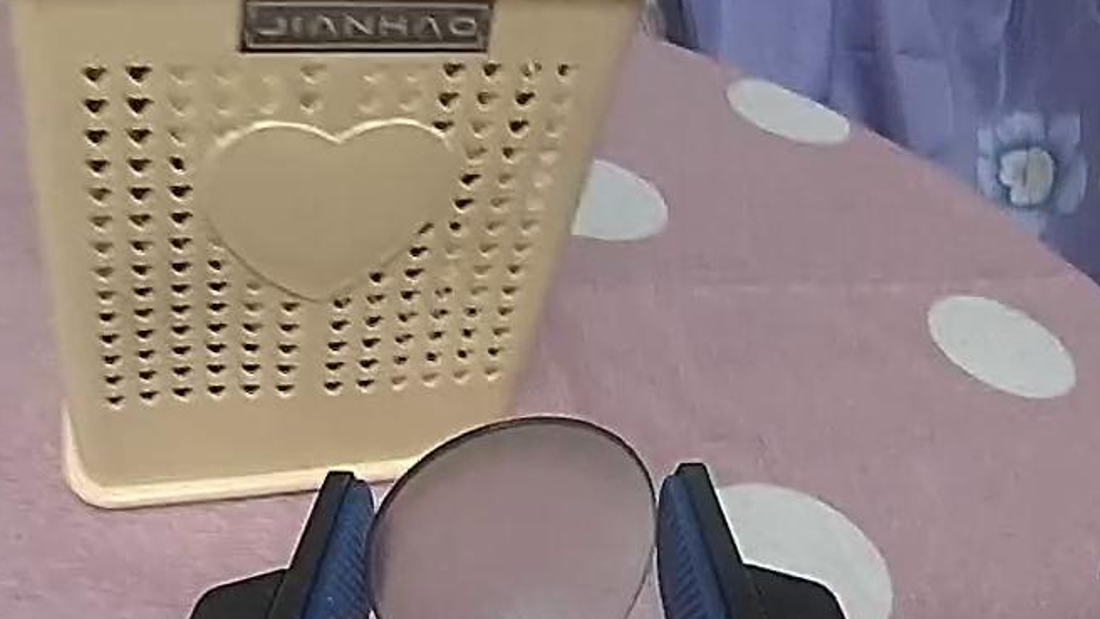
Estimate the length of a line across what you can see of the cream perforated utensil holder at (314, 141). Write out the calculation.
True size ≈ 12.9 cm
Edges: (36, 199), (596, 137)
Apparent size = √((596 − 36)² + (199 − 137)²) = 563 px
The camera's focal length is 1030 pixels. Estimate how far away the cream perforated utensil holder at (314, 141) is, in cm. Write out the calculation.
Distance = focal length × true size / apparent size = 1030 × 12.9 / 563 = 23.6 cm
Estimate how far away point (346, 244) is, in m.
0.24
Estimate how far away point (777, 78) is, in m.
0.80
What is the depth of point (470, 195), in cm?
24.2
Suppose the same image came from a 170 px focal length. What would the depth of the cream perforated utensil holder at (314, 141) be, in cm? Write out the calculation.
Distance = focal length × true size / apparent size = 170 × 12.9 / 563 = 3.9 cm
